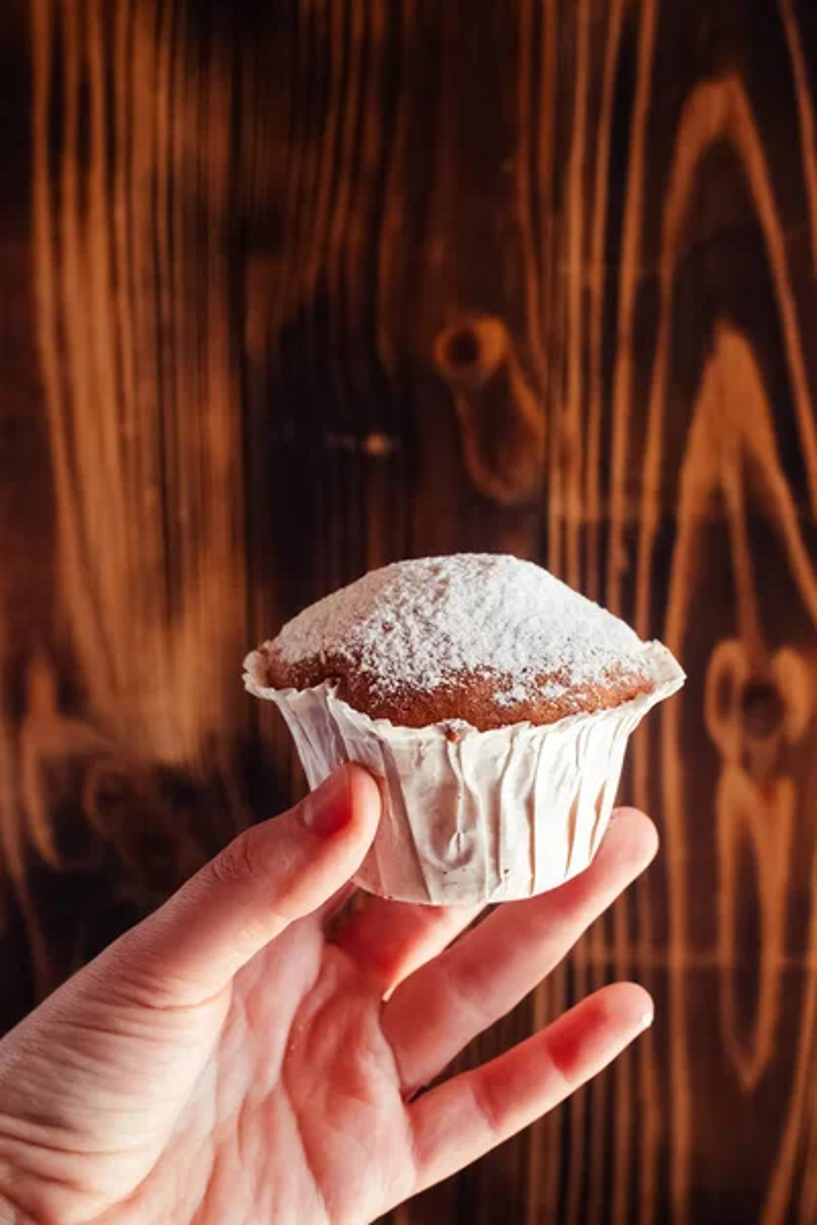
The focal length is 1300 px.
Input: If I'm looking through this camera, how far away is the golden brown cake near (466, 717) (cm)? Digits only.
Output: 23.1
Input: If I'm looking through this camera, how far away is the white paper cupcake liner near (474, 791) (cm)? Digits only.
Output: 23.7
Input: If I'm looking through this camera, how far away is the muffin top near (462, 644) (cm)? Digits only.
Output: 23.6
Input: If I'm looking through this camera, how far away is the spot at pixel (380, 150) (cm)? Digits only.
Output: 30.4
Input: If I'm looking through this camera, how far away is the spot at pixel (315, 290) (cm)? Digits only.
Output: 31.2
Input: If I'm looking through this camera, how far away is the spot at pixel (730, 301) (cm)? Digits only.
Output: 30.5
